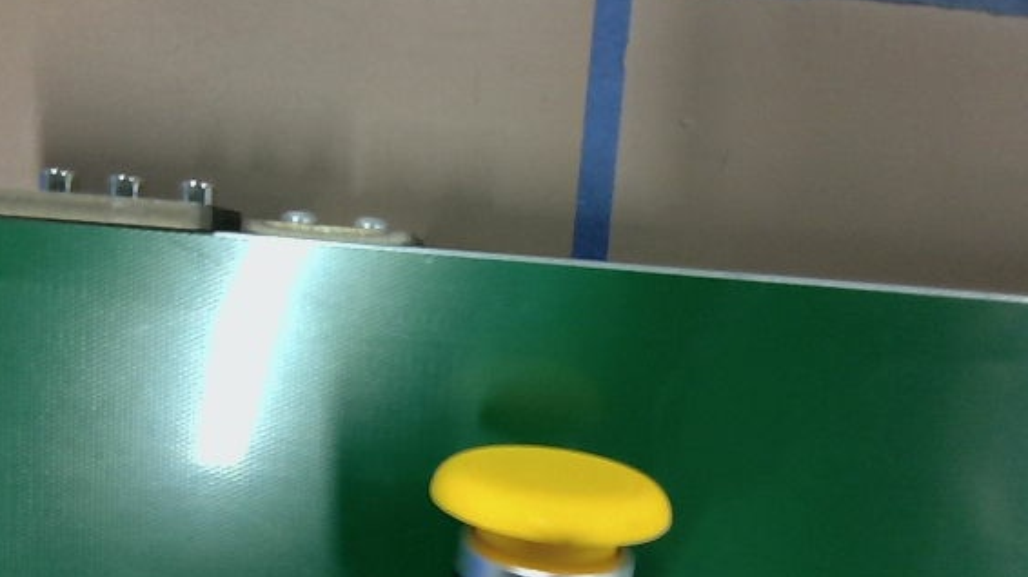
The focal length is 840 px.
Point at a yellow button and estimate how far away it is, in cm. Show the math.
Location: (547, 508)
Edge pixels: (435, 499), (671, 518)
Span in the image = √((671 - 435)² + (518 - 499)²) = 237 px
True span ≈ 4.0 cm
Depth = focal length × true span / span in the image = 840 × 4.0 / 237 = 14.2 cm
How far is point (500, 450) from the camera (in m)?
0.156
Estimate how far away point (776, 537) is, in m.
0.175
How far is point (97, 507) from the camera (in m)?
0.174
